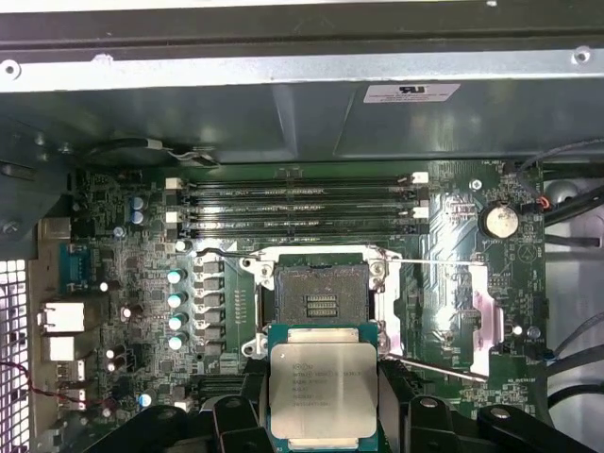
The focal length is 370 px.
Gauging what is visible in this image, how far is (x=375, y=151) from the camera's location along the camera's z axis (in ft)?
0.738

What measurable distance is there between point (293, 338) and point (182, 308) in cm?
12.1

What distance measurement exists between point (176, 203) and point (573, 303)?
0.886ft

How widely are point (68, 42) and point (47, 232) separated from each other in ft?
0.541

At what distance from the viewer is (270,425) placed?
0.145 meters

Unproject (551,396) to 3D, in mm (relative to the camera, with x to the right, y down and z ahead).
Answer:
(165, 110, 244)

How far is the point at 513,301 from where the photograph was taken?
23.9 cm

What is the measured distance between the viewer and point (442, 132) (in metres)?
0.183

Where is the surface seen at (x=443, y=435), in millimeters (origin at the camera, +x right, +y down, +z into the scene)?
(34, 50, 90)

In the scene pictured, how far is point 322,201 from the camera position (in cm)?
23.8

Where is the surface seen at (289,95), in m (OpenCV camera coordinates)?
(-0.004, -0.046, 0.126)

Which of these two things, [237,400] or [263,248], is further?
[263,248]

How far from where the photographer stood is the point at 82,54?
0.297ft

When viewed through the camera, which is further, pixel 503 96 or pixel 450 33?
pixel 503 96

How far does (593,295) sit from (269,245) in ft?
0.727

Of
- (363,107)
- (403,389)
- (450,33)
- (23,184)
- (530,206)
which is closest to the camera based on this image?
(450,33)

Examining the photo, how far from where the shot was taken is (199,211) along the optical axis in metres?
0.239

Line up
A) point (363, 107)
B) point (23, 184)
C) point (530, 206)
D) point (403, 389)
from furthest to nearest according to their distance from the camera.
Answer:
point (530, 206), point (23, 184), point (363, 107), point (403, 389)

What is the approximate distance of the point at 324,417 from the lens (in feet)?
0.472

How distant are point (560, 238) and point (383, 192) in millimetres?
127

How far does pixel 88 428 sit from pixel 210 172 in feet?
0.597

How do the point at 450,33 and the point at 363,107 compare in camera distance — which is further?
the point at 363,107

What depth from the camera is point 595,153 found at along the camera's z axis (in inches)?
9.16
